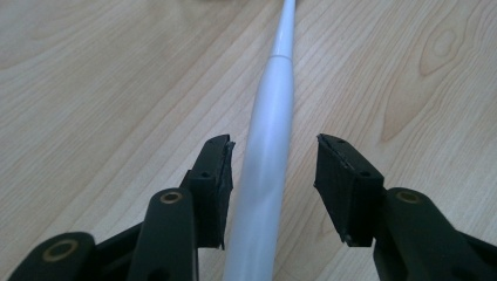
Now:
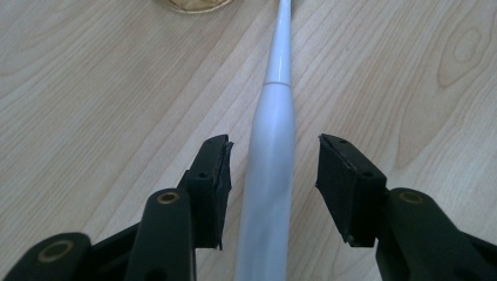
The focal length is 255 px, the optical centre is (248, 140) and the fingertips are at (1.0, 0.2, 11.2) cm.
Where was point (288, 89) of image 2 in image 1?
[290, 63]
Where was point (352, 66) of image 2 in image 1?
[346, 52]
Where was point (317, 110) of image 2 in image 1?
[313, 87]
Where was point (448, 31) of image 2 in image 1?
[428, 30]
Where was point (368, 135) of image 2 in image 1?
[357, 111]
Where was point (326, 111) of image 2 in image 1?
[321, 88]
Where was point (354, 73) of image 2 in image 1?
[347, 58]
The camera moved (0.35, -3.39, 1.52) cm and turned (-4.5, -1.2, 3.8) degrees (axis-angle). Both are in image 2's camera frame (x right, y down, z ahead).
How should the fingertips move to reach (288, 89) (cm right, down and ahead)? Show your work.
Match in image 1: (290, 63)
Lens distortion: small
Without the rotation = (290, 63) rotated by (4.5, 1.2, -3.8) degrees = (291, 37)
Disparity in y = 37 - 89 = -52 px
Pixels from centre = 37 - 140 = -103 px
Depth = (focal length · move down - pixels from centre · move ahead) / disparity = (255 · (-3.39) - (-103) · 1.52) / (-52) = (-864.45 - (-156.56)) / (-52) = -707.89 / (-52) = 13.6 cm
Right of the camera = (x - centre x) · depth / focal length = (288 - 248) · 13.6 / 255 = 2.1 cm
Down from the camera = (y - centre y) · depth / focal length = (89 - 140) · 13.6 / 255 = -2.7 cm
Offset = (right, down, depth) - fingertips = (2.1, -2.7, 13.6) - (1.0, 0.2, 11.2) = (1.1, -2.9, 2.4) cm
Between the fingers? no
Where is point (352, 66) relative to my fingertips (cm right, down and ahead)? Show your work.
Match in image 1: (346, 52)
Lens distortion: small
Without the rotation = (346, 52) rotated by (4.5, 1.2, -3.8) degrees = (348, 21)
Disparity in y = 21 - 66 = -45 px
Pixels from centre = 21 - 140 = -119 px
Depth = (focal length · move down - pixels from centre · move ahead) / disparity = (255 · (-3.39) - (-119) · 1.52) / (-45) = (-864.45 - (-180.88)) / (-45) = -683.57 / (-45) = 15.2 cm
Right of the camera = (x - centre x) · depth / focal length = (352 - 248) · 15.2 / 255 = 6.2 cm
Down from the camera = (y - centre y) · depth / focal length = (66 - 140) · 15.2 / 255 = -4.4 cm
Offset = (right, down, depth) - fingertips = (6.2, -4.4, 15.2) - (1.0, 0.2, 11.2) = (5.2, -4.6, 4.0) cm
Between the fingers? no
